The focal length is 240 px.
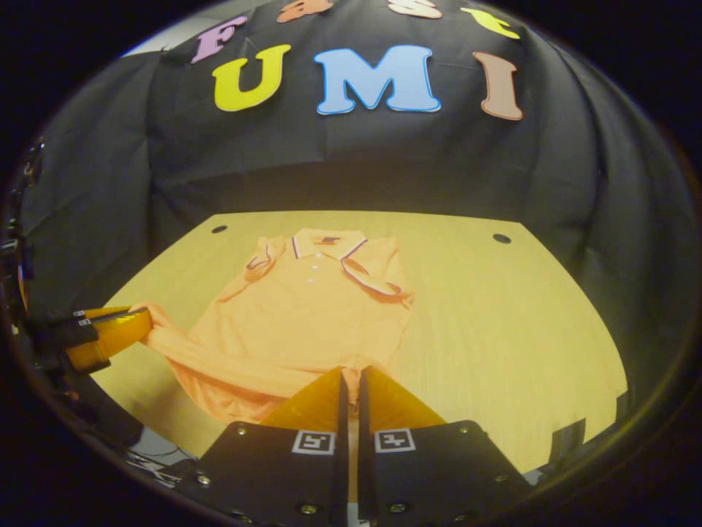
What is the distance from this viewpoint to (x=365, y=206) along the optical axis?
2.307 feet

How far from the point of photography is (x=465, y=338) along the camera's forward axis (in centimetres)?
29.4

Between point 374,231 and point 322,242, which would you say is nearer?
point 322,242

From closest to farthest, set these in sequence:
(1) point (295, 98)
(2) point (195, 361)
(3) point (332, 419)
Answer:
1. (3) point (332, 419)
2. (2) point (195, 361)
3. (1) point (295, 98)

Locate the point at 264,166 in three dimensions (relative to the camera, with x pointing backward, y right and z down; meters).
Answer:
(-0.672, -0.284, -0.363)

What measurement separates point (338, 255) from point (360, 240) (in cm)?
7.7

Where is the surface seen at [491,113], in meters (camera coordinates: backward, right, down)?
(-0.449, 0.407, -0.500)

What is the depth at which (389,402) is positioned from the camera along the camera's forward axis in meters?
0.09

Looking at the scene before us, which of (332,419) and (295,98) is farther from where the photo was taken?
(295,98)

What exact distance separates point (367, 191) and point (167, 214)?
3.084ft

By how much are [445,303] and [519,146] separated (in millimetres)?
623

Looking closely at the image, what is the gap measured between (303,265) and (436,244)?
308 mm

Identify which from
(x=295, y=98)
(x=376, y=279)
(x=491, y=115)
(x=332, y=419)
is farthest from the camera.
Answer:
(x=295, y=98)

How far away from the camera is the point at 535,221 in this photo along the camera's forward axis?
0.59 meters

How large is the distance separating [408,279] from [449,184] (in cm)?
41.0

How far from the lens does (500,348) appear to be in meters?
0.27

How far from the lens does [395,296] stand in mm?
359

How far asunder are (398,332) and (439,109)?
650 mm

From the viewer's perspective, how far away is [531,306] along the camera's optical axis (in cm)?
32.5

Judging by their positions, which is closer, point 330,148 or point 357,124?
point 357,124

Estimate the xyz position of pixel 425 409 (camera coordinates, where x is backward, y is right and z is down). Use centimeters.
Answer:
(-8.2, 3.3, 7.4)

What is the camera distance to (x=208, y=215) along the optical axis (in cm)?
81.0

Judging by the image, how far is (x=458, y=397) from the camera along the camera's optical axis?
8.52 inches
